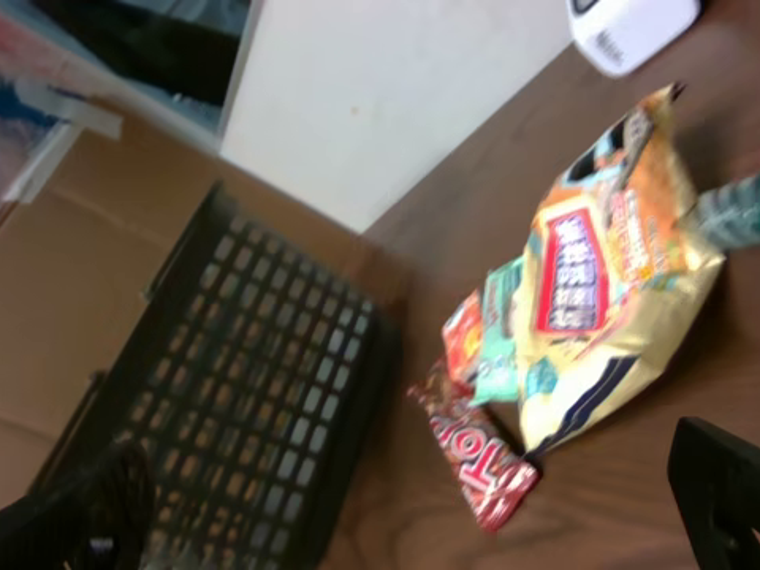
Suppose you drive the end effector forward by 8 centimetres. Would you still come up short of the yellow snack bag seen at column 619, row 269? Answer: Yes
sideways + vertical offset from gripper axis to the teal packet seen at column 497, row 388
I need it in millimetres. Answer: Right 69 millimetres, down 144 millimetres
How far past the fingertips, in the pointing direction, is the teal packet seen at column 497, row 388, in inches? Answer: Around 8.8 inches
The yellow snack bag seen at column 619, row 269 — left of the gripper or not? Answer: No
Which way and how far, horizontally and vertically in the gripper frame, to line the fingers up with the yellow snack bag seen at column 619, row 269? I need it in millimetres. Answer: Right 126 millimetres, down 44 millimetres
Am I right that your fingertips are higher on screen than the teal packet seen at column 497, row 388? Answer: No
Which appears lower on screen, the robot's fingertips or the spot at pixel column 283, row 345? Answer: The robot's fingertips
